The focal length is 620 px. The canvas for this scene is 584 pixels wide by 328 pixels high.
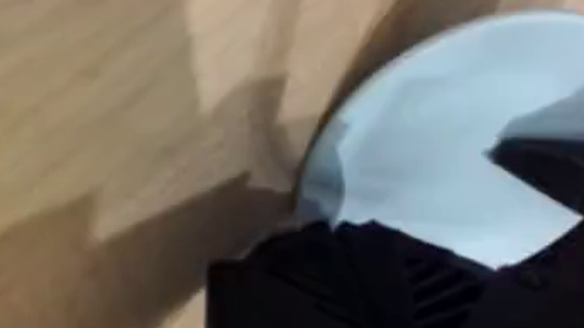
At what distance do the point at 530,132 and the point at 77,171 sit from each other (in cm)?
17.5

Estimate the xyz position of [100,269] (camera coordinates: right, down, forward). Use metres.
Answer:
(-0.040, 0.022, 0.124)

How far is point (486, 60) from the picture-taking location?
18.8cm

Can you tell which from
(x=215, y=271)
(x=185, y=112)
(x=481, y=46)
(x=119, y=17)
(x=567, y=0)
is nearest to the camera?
(x=119, y=17)

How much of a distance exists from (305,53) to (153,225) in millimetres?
54

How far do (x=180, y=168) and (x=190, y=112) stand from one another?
15 millimetres

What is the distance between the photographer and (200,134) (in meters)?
0.128

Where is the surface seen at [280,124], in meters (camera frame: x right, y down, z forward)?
(-0.003, -0.010, 0.161)

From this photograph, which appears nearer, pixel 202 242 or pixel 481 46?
pixel 202 242

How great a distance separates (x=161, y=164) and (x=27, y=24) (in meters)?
0.051

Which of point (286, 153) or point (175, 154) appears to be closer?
point (175, 154)

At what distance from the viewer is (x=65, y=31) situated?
0.080 metres

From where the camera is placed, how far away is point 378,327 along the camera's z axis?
0.494ft

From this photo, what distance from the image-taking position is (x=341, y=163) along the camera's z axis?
0.189 metres

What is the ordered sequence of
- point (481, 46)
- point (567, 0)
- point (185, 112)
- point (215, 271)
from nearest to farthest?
point (185, 112) < point (215, 271) < point (481, 46) < point (567, 0)

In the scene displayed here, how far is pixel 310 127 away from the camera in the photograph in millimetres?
174

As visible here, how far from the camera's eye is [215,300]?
0.486 ft

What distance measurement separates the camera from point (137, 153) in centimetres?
11.2

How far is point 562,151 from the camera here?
0.777 feet

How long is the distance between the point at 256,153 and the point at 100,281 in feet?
0.171

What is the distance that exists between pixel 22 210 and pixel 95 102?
0.069 feet

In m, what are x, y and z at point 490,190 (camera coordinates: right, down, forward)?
(0.067, 0.009, 0.227)
